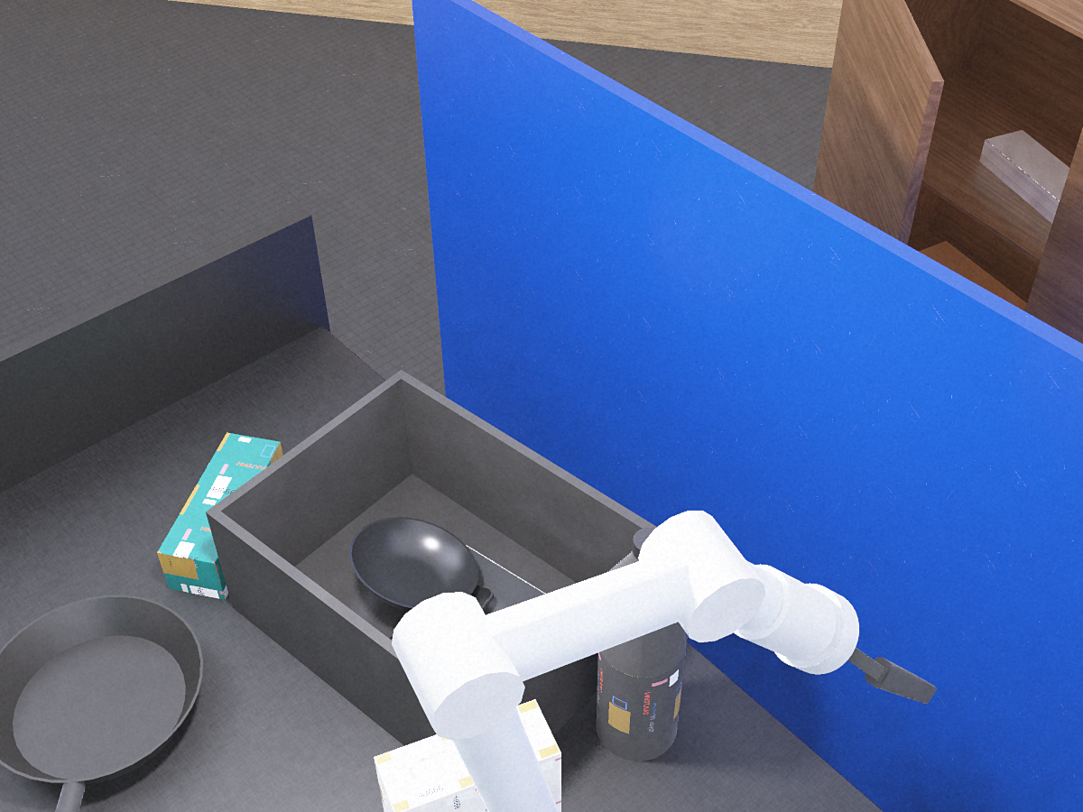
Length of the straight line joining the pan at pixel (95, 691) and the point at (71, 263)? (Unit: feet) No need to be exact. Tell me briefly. Around 7 feet.
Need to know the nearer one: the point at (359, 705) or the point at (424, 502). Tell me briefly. The point at (359, 705).
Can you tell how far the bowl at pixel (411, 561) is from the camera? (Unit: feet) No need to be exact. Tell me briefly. Depth: 5 feet.
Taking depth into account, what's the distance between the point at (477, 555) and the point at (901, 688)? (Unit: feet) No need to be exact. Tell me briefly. Roughly 2 feet in a straight line.
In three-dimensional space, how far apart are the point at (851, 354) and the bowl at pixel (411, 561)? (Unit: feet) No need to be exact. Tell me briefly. About 2 feet, straight-line.
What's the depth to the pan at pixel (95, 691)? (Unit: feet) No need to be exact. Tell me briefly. I'd estimate 5 feet.
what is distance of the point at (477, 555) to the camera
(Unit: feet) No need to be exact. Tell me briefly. Depth: 5 feet.
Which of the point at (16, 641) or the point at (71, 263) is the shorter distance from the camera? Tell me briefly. The point at (16, 641) is in front.
